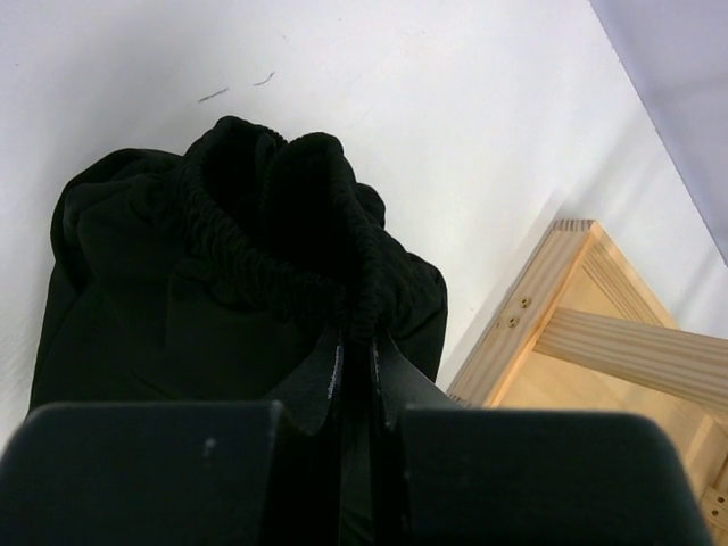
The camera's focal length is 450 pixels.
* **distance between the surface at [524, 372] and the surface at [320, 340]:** 0.419m
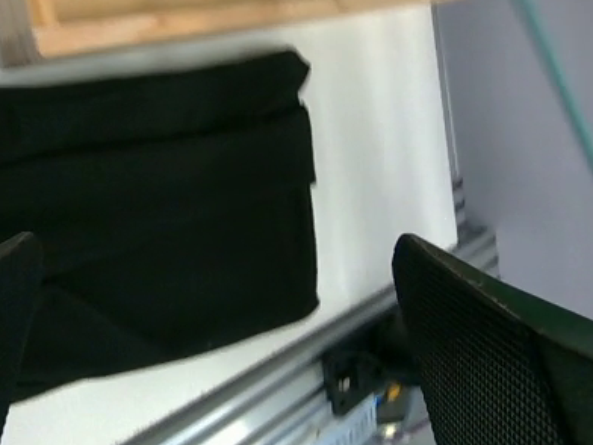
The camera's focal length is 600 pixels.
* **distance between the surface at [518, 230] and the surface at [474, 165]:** 0.108m
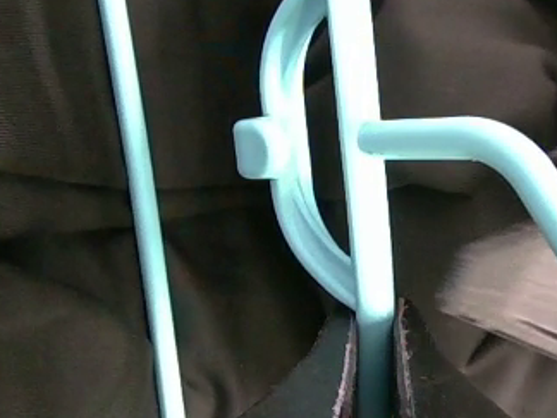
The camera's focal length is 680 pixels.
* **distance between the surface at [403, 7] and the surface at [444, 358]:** 0.104m
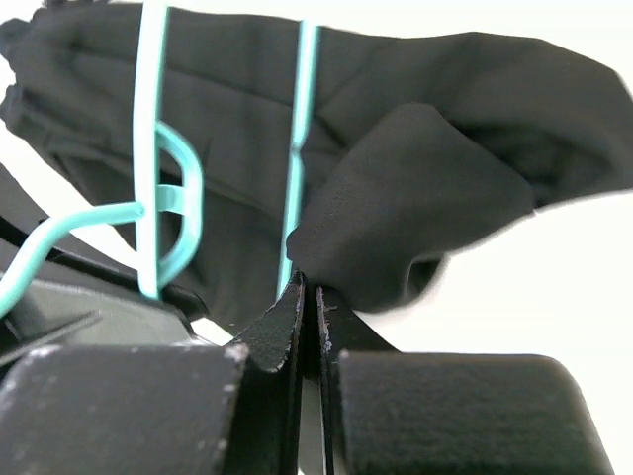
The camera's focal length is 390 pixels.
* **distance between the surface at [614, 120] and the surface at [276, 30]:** 0.170m
